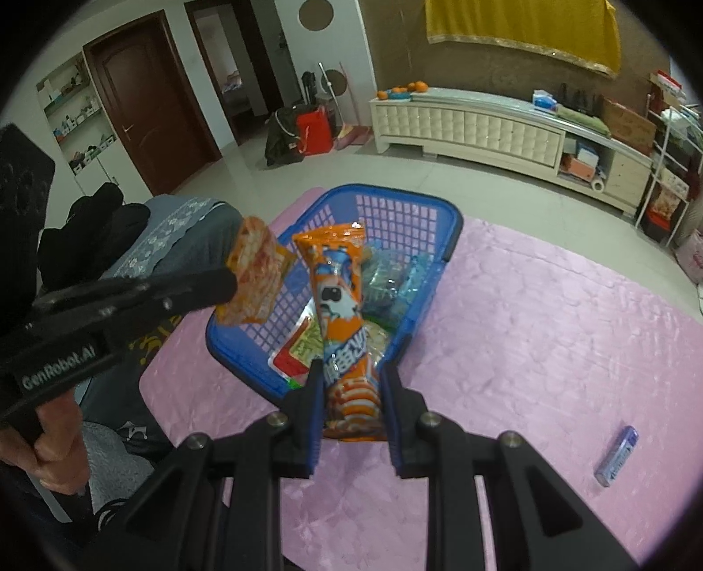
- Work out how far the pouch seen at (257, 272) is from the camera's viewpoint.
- Approx. 0.157 metres
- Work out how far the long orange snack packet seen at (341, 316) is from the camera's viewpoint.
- Approx. 0.115 metres
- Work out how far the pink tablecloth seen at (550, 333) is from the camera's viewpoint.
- Approx. 0.288 metres
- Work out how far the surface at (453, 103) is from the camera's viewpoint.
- Approx. 1.144 metres
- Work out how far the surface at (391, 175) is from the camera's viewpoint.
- Approx. 1.439 metres
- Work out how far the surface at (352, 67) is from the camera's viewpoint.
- Approx. 1.492 metres
